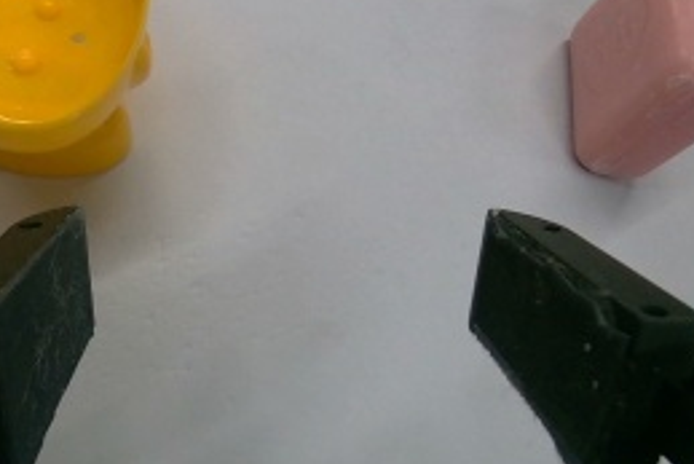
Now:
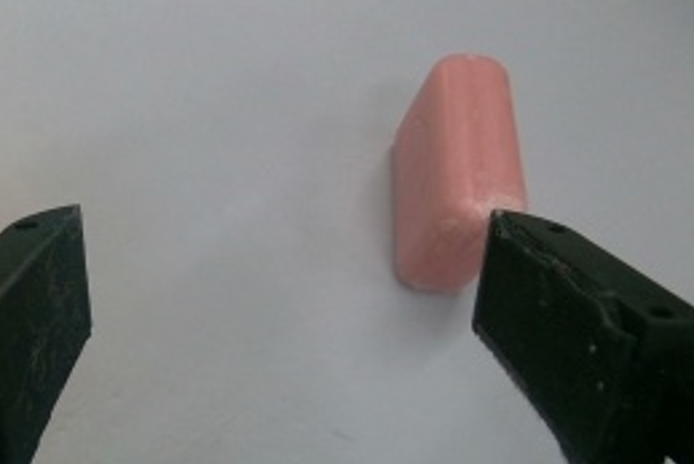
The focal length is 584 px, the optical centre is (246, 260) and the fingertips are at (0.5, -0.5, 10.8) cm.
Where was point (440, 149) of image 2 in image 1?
[664, 13]
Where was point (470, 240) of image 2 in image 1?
out of view
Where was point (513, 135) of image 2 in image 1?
out of view
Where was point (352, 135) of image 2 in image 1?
[528, 25]
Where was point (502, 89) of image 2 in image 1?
out of view
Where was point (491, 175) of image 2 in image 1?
out of view
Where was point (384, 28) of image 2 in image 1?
out of view
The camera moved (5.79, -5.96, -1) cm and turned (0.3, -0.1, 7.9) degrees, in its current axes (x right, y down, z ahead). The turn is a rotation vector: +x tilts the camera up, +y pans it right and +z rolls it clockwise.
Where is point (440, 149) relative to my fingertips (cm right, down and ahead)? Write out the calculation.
In image 1: (664, 13)
Lens distortion: small
With the camera's turn undone = (664, 13) rotated by (-0.3, 0.1, -7.9) degrees = (627, -39)
Disparity in y = -39 − 149 = -188 px
Pixels from centre = -39 − 260 = -299 px
Depth = (focal length × move down − pixels from centre × move ahead) / disparity = (584 × (-5.96) − (-299) × (-1)) / (-188) = (-3480.64 − 299) / (-188) = -3779.64 / (-188) = 20.1 cm
Right of the camera = (x − centre x) × depth / focal length = (440 − 246) × 20.1 / 584 = 6.7 cm
Down from the camera = (y − centre y) × depth / focal length = (149 − 260) × 20.1 / 584 = -3.8 cm
Offset = (right, down, depth) − fingertips = (6.7, -3.8, 20.1) − (0.5, -0.5, 10.8) = (6.2, -3.3, 9.3) cm
Between the fingers? no
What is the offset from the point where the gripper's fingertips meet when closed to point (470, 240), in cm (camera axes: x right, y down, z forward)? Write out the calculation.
In image 1: out of view, so can't triangulate
Depth by eye ≈ 18.7 cm
Right of the camera = (x − centre x) × depth / focal length = (470 − 246) × 18.7 / 584 = 7.2 cm
Down from the camera = (y − centre y) × depth / focal length = (240 − 260) × 18.7 / 584 = -0.6 cm
Offset = (right, down, depth) − fingertips = (7.2, -0.6, 18.7) − (0.5, -0.5, 10.8) = (6.7, -0.1, 7.9) cm
Between the fingers? no
